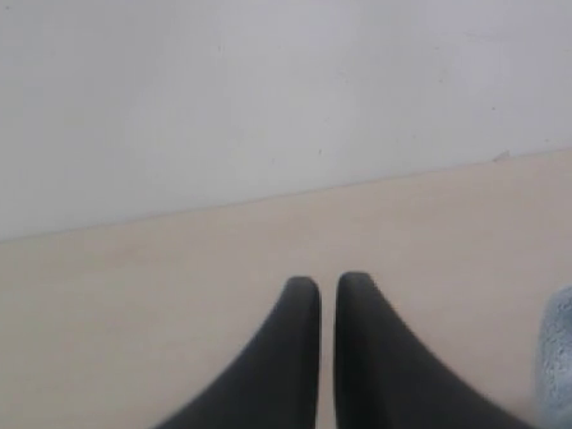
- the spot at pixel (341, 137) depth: 69.6 centimeters
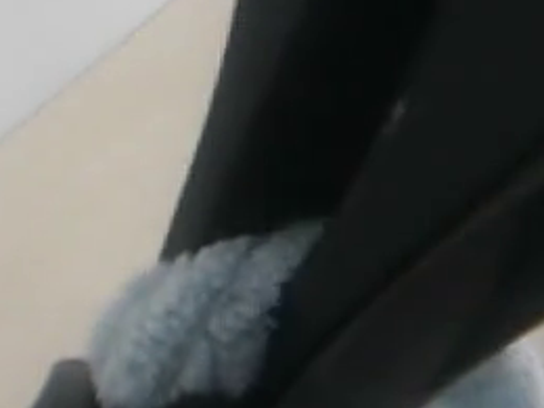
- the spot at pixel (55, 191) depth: 57.3 centimeters
